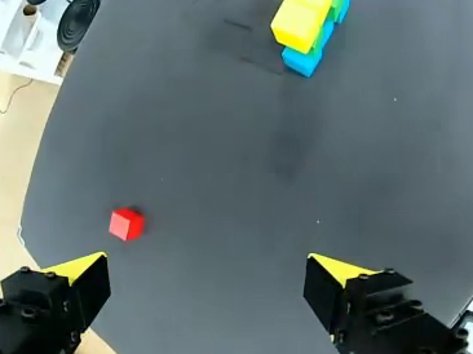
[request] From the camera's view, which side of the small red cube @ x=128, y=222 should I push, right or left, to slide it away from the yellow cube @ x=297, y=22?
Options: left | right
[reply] right
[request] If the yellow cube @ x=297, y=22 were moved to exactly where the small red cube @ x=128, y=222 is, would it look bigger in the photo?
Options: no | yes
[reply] no
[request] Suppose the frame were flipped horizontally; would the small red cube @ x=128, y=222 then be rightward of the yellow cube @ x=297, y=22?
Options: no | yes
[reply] yes
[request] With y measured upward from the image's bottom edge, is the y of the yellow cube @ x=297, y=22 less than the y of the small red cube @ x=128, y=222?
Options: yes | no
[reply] no
